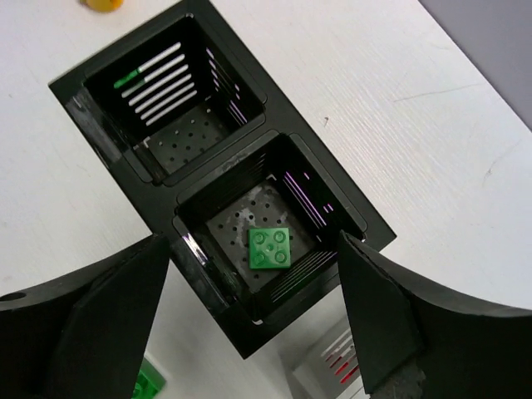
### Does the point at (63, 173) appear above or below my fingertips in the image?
above

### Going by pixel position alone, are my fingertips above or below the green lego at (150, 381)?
above

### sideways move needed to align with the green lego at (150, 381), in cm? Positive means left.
+9

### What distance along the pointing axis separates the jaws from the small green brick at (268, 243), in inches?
3

